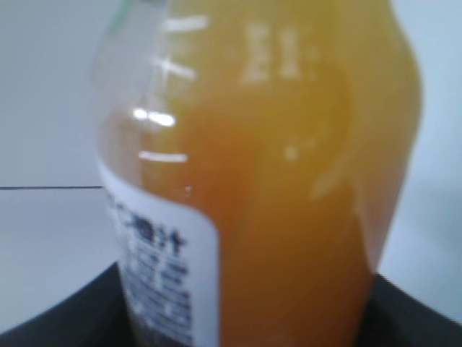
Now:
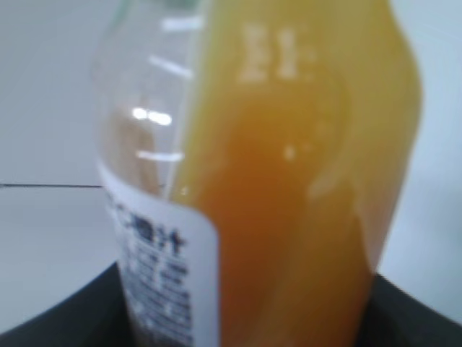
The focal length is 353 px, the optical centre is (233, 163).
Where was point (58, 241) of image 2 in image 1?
[43, 242]
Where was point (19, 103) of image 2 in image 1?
out of view
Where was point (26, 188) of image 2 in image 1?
[9, 189]
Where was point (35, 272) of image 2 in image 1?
[21, 274]
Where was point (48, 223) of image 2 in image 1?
[32, 224]
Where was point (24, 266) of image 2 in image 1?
[9, 268]
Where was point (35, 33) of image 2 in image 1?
[15, 31]
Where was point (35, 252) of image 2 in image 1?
[20, 254]
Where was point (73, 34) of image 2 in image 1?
[53, 31]
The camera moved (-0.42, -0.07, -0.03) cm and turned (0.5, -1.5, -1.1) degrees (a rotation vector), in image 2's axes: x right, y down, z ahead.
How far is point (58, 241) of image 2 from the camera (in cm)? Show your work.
Match in image 1: (43, 242)
Lens distortion: small
With the camera's turn undone = (43, 242) rotated by (-0.5, 1.5, 1.1) degrees = (53, 241)
Shift in x = 53 − 58 = -5 px, too small to triangulate
Depth by eye ≈ 34.3 cm
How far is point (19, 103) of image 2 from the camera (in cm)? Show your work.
Match in image 1: out of view, so can't triangulate
Depth by eye ≈ 30.7 cm
